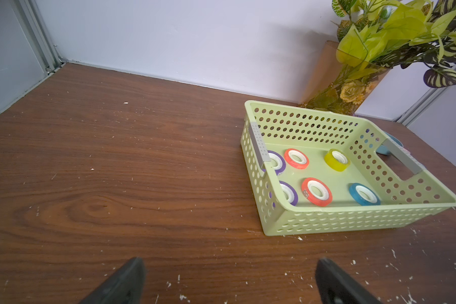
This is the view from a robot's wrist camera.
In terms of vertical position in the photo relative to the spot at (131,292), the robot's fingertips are further up.
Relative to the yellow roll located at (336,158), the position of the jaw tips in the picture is lower.
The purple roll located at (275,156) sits 272 millimetres from the gripper's fingertips.
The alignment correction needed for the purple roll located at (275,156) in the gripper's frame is 90 millimetres right and 59 millimetres down.
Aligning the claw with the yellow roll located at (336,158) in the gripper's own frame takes 228 millimetres right and 73 millimetres down.
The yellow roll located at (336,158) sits 361 millimetres from the gripper's fingertips.
